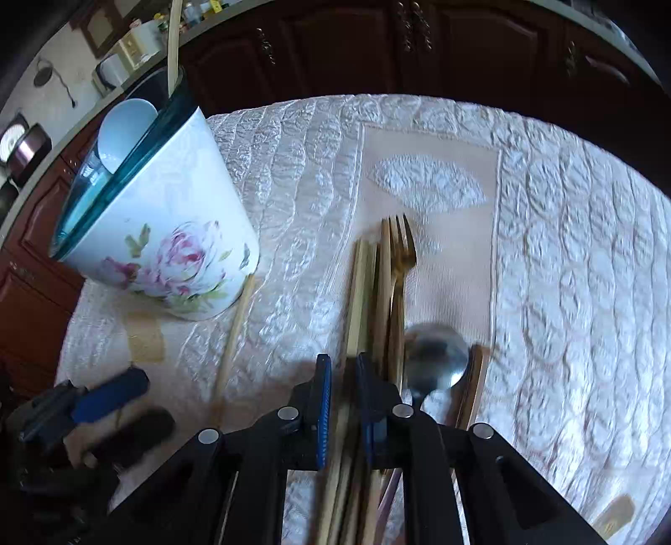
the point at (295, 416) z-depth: 7.7 cm
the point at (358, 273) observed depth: 13.8 cm
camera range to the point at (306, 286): 14.7 cm
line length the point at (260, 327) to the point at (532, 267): 15.6 cm
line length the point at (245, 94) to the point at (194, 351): 85.8 cm
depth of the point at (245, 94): 60.5 cm
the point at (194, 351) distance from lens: 14.4 cm
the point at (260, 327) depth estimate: 14.2 cm
